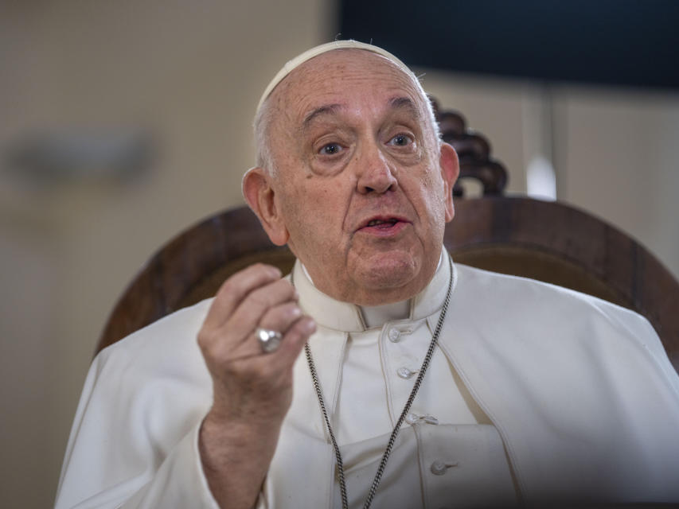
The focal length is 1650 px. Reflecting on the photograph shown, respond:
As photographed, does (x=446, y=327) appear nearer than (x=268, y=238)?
Yes

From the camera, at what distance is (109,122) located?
391 inches

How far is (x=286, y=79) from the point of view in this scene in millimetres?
3886

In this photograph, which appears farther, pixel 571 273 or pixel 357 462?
pixel 571 273

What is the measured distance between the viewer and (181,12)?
10042 millimetres

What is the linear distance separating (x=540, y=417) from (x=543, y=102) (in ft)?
16.9

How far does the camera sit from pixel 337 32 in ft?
23.5

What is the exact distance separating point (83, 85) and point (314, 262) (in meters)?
6.47

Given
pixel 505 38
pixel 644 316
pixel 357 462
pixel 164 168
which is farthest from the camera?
pixel 164 168

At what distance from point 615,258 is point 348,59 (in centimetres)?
142

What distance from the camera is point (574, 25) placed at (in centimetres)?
738

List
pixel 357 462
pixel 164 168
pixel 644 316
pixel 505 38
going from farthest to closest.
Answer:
1. pixel 164 168
2. pixel 505 38
3. pixel 644 316
4. pixel 357 462

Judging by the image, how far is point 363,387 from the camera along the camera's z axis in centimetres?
381

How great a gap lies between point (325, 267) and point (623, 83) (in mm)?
4075

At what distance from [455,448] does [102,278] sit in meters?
6.47

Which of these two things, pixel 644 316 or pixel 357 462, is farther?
pixel 644 316

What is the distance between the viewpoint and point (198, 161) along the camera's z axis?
9.75 m

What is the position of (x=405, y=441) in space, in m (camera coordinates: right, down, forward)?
(0.14, 0.39, 3.47)

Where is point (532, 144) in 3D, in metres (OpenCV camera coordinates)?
(1.00, -0.57, 8.55)

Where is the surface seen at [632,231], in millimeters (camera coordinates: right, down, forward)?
(1525, -118, 8579)

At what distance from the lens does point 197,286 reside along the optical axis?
492 centimetres

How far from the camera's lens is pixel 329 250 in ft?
11.9

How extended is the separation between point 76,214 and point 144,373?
6.20 meters
